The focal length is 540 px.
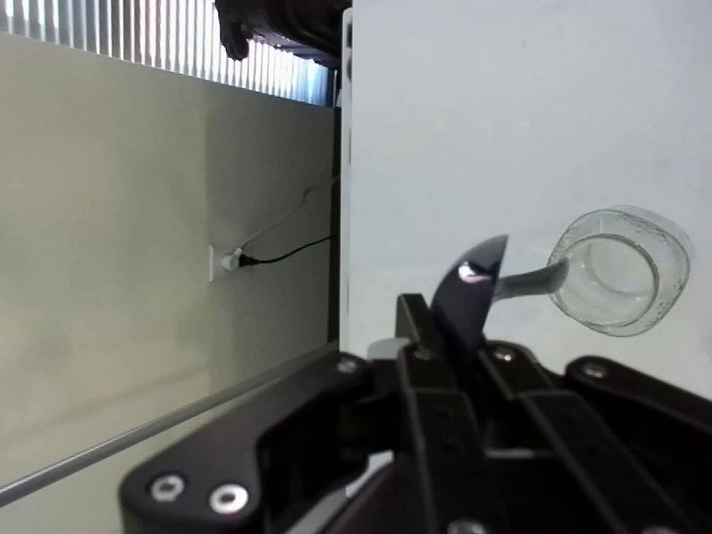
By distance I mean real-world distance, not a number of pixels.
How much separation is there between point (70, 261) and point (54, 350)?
0.138 metres

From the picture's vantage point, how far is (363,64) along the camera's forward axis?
0.617 m

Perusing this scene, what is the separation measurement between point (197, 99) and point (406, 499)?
3.215 ft

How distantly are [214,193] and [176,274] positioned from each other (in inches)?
6.61

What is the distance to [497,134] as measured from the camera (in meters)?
0.551

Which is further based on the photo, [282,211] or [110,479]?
[282,211]

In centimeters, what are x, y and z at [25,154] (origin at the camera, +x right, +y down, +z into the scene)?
(-45.2, -15.4, 73.1)

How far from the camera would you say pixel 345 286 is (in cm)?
67.8

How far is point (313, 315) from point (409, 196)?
0.791m

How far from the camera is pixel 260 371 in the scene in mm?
1225

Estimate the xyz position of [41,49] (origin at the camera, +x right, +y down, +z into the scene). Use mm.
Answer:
(-427, -295, 727)

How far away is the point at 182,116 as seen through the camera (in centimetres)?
93.8

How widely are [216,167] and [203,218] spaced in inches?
3.87

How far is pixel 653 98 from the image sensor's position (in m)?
0.477

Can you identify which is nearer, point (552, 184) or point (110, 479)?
point (552, 184)

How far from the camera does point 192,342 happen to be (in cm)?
104.4

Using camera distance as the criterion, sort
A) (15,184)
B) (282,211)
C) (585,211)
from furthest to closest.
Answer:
1. (282,211)
2. (15,184)
3. (585,211)

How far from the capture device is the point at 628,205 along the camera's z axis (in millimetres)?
497

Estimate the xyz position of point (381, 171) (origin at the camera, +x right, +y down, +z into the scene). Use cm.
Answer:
(2.9, -10.9, 62.5)

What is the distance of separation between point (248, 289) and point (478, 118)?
0.714 m

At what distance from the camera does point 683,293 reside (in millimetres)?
482

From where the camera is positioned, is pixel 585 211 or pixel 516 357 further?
pixel 585 211

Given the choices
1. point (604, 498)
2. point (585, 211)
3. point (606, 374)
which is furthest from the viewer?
point (585, 211)
